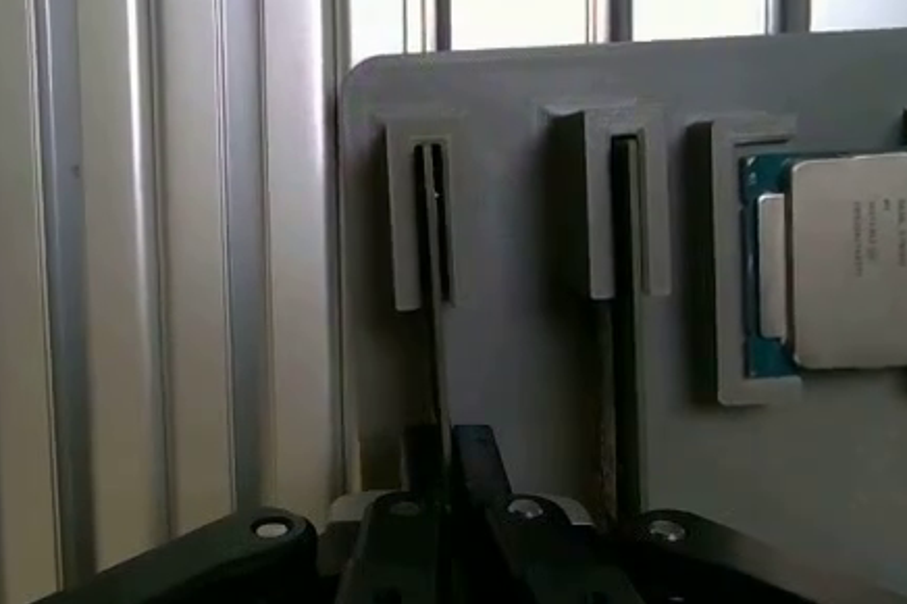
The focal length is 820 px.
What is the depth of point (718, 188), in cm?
16.2
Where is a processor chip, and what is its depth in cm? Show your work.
Position in the image: (880, 225)
Opposite edges: (883, 155), (883, 365)
Apparent span = 365 - 155 = 210 px
Actual span ≈ 4.2 cm
Distance = focal length * actual span / apparent span = 820 * 4.2 / 210 = 16.4 cm
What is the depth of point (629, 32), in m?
0.179
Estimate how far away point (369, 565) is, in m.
0.096
